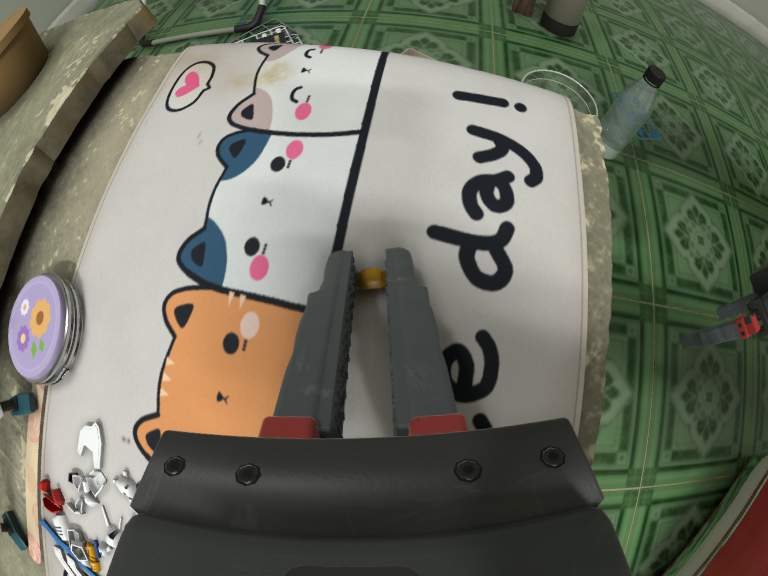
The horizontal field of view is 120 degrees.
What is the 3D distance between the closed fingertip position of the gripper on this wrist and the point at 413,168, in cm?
6.4

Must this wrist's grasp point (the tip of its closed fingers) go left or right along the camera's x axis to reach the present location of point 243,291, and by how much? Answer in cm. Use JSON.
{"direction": "left", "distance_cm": 6.4}

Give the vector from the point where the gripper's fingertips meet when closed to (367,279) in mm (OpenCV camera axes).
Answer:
(-1, 6, -1)

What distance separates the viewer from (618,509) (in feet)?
1.338

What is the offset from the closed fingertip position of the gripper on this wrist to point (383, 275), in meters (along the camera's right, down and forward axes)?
(0.006, 0.004, 0.001)

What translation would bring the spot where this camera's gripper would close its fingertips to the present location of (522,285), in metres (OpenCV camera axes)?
(0.075, 0.009, 0.005)

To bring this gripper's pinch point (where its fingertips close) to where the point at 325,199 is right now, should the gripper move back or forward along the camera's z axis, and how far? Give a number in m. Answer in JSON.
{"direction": "forward", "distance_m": 0.020}

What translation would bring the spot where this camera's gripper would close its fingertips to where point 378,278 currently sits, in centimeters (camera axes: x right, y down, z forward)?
(0.4, 0.6, -0.1)

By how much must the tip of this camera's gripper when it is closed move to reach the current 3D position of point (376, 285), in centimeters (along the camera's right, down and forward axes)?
(0.3, 0.9, -0.1)

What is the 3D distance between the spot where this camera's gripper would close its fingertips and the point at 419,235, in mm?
32

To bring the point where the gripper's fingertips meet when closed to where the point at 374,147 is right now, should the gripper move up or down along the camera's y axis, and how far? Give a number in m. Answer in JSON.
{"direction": "up", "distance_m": 0.069}

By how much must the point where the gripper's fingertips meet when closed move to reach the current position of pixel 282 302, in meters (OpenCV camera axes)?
(-0.043, 0.017, 0.005)

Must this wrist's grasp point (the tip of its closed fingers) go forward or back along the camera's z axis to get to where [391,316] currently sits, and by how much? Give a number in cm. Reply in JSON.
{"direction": "back", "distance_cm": 5.3}

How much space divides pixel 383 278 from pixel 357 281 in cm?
1.2

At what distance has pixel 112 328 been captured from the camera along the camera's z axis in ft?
0.559

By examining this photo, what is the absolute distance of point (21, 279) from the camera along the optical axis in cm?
18.5

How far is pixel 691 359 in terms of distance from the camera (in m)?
0.466

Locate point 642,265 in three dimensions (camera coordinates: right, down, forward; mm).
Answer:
(437, -38, 514)
